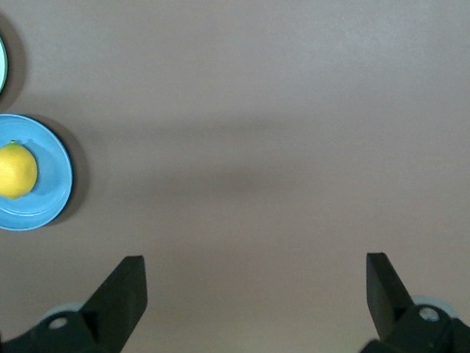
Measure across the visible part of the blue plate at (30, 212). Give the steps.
Real size ≈ 19.4 cm
Edges: (20, 116), (20, 229)
Apparent size = 229 − 116 = 113 px
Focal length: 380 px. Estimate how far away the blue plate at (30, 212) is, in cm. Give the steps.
Depth = focal length × real size / apparent size = 380 × 19.4 / 113 = 65.2 cm
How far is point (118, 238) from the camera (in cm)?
64.7
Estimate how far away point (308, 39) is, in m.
0.590
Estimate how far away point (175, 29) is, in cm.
59.6
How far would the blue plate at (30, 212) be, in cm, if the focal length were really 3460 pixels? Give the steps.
Depth = focal length × real size / apparent size = 3460 × 19.4 / 113 = 594.0 cm
